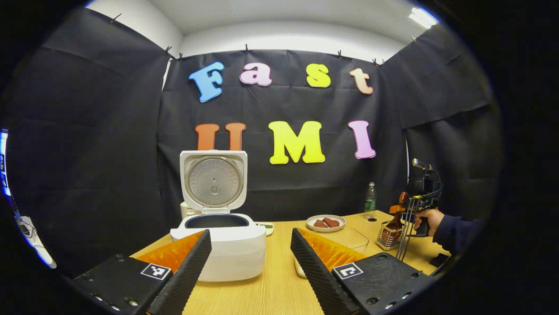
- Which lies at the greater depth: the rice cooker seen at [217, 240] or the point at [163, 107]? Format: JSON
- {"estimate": "point at [163, 107]"}
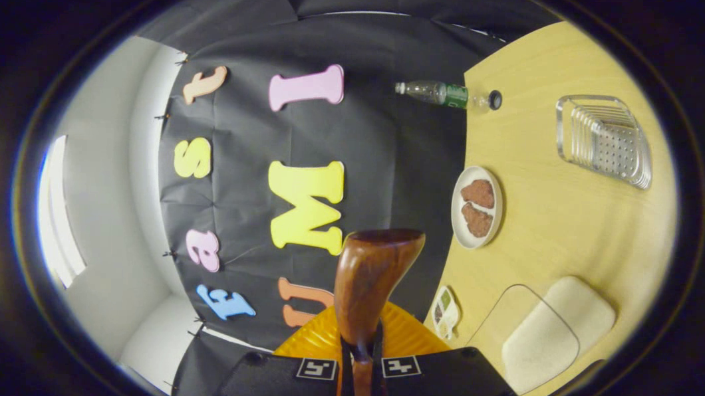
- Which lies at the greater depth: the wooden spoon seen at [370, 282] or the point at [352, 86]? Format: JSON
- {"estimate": "point at [352, 86]"}
